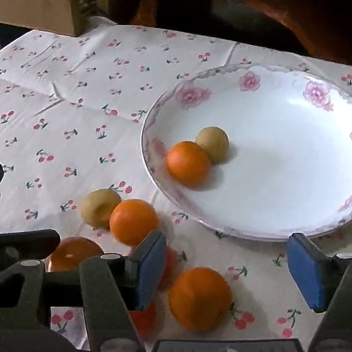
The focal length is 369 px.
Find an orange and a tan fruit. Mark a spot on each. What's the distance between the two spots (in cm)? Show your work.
Orange: at (200, 298), depth: about 18.3 cm
Tan fruit: at (213, 143), depth: about 27.3 cm
Difference in the image plane: about 8.4 cm
Depth difference = 27.3 - 18.3 = 9.0 cm
Straight-line distance = sqrt(difference in the image plane^2 + depth difference^2) = sqrt(8.4^2 + 9.0^2) = 12.3 cm
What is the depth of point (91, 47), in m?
0.41
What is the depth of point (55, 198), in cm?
25.7
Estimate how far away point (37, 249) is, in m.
0.16
